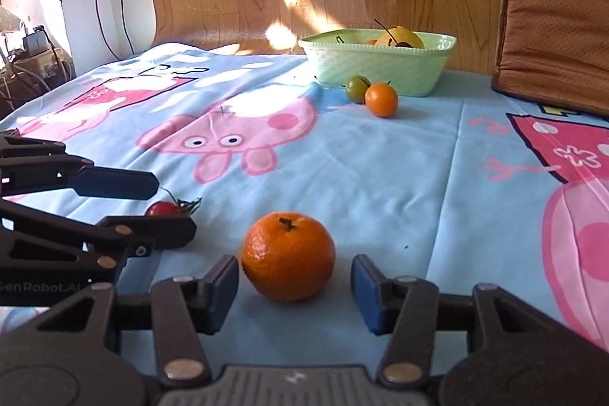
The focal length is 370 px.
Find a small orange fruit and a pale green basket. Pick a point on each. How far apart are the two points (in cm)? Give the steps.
Small orange fruit: pixel (380, 97), depth: about 31.8 cm
Pale green basket: pixel (410, 70), depth: about 35.8 cm
Difference in the image plane: about 5.8 cm
Depth difference = 35.8 - 31.8 = 4.0 cm
Distance = sqrt(difference in the image plane^2 + depth difference^2) = sqrt(5.8^2 + 4.0^2) = 7.0 cm
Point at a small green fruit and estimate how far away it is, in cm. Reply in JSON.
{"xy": [358, 84], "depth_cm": 35.3}
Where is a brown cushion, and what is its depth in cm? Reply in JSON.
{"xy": [581, 16], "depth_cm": 36.7}
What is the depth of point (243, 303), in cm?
16.2
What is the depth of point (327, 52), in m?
0.388
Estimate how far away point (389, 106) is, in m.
0.316
